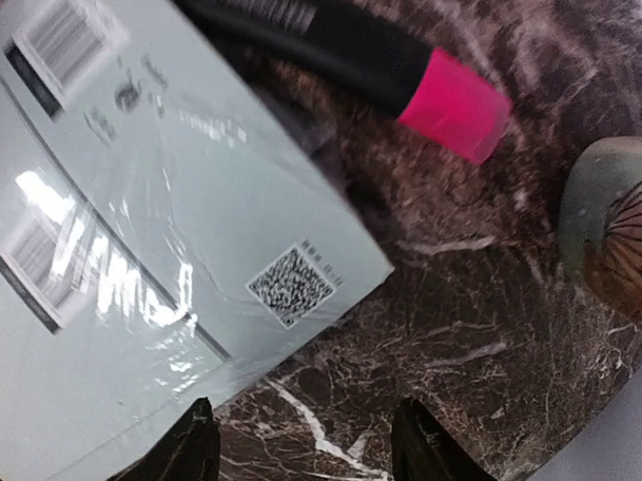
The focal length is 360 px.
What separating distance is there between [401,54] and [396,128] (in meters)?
0.03

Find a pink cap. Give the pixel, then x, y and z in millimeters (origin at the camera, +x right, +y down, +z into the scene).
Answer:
(453,102), at (40, -41, 98)

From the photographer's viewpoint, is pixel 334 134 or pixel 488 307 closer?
pixel 334 134

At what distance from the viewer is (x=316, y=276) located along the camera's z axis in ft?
0.34

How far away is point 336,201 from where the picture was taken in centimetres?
9.9

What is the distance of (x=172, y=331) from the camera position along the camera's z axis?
10.0cm

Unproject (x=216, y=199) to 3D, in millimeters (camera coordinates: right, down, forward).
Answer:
(-28, -11, 93)

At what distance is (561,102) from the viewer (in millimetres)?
121

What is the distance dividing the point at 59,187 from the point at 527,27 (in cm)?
17.4

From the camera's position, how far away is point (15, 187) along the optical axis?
0.08 meters

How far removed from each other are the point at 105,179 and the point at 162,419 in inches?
3.20

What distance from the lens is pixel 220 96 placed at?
0.09 meters

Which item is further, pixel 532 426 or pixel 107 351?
pixel 532 426

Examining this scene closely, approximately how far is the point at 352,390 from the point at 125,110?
0.422 ft

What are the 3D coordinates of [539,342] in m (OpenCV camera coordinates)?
(0.107, 0.050, 0.150)

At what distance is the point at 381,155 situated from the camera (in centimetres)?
11.5

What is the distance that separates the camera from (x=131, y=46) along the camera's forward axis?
0.257 feet

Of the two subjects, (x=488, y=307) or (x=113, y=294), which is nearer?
(x=113, y=294)
